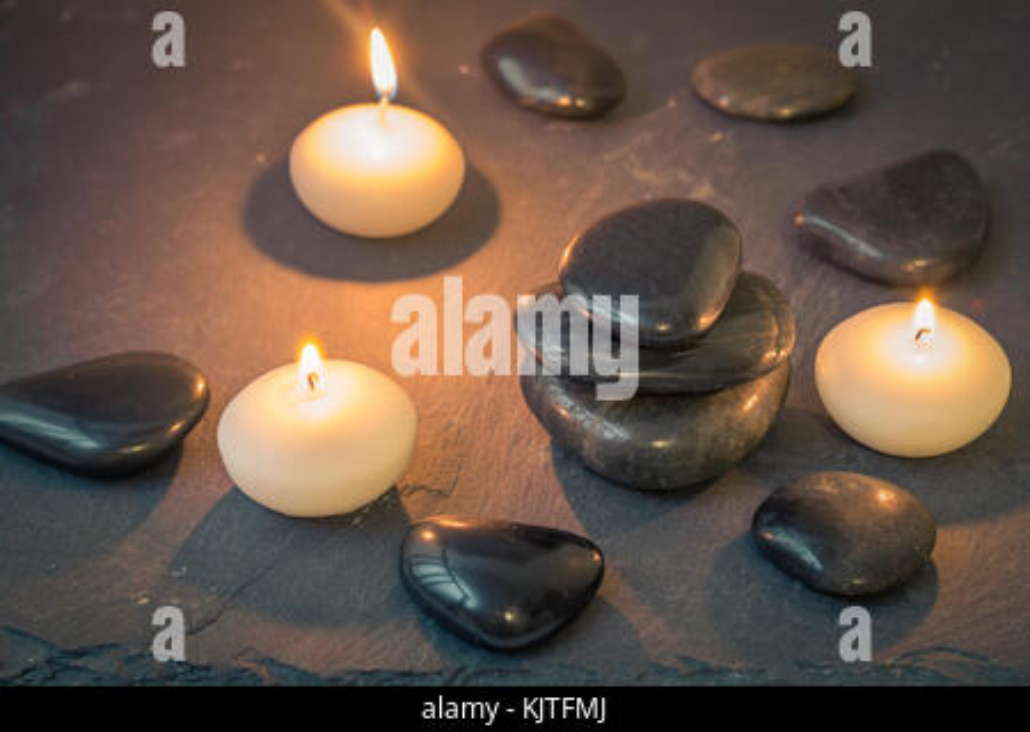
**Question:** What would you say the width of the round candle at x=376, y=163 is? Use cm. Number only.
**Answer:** 4.6

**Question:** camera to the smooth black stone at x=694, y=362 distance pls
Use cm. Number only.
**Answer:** 45.5

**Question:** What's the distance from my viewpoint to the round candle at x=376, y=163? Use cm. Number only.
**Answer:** 52.4

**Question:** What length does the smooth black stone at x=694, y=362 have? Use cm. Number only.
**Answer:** 6.0

